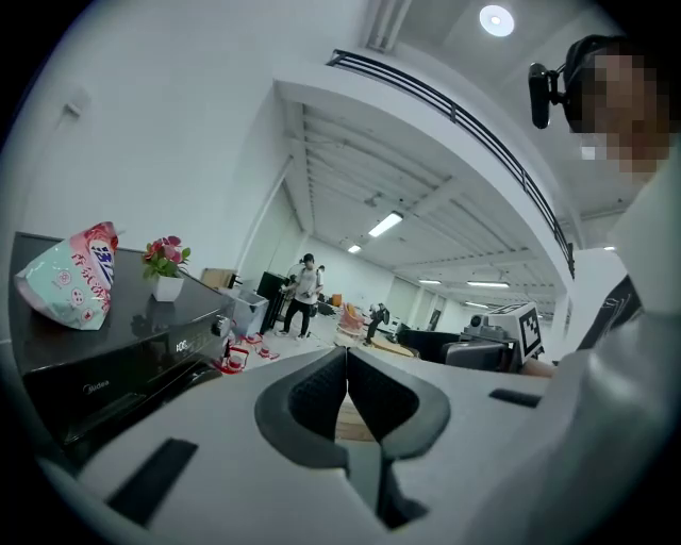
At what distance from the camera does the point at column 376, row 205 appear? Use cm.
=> 214.3 centimeters
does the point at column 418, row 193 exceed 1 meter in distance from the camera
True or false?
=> True
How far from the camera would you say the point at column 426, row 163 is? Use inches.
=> 58.2 inches
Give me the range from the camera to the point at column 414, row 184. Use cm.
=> 190.1 centimeters
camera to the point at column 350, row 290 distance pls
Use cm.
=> 516.1 centimeters
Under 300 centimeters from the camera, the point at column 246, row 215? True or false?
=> True
